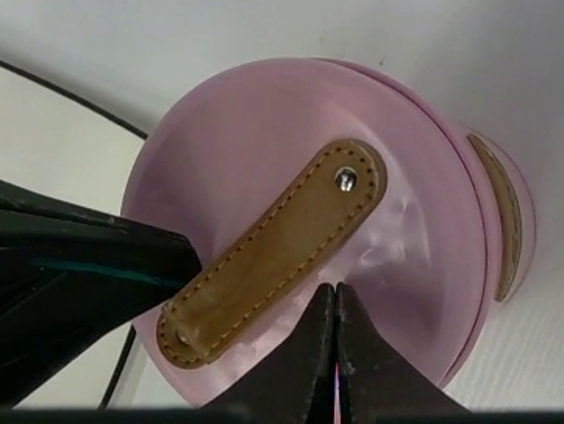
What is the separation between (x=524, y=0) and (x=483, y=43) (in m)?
0.026

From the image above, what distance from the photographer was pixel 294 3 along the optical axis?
13.05 inches

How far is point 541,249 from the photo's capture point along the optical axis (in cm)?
27.4

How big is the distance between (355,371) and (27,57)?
0.406 meters

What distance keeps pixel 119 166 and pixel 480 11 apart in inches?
8.87

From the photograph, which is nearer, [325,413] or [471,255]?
[325,413]

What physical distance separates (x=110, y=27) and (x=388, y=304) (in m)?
0.315

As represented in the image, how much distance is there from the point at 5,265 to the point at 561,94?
0.779 ft

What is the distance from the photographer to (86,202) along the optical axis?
39.7 cm

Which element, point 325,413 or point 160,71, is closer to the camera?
point 325,413

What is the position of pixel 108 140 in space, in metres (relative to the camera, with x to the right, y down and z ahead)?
(-0.105, -0.044, 0.383)

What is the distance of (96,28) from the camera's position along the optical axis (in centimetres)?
40.0

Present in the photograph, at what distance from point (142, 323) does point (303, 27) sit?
20.9 centimetres

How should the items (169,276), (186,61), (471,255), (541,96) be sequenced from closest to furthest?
(471,255) → (169,276) → (541,96) → (186,61)

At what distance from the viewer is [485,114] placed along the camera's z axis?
0.284 m

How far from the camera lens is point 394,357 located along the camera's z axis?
9.7cm

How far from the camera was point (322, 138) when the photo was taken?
0.151m

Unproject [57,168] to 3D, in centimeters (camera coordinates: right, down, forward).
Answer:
(-14.4, -2.8, 40.8)

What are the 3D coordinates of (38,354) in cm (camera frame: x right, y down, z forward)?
(-5.8, 3.4, 15.1)

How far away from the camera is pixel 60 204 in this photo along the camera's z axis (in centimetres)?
14.8

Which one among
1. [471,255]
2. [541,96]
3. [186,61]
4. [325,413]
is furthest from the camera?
[186,61]

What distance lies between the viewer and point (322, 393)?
0.086 metres

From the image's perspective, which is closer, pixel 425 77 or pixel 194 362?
pixel 194 362
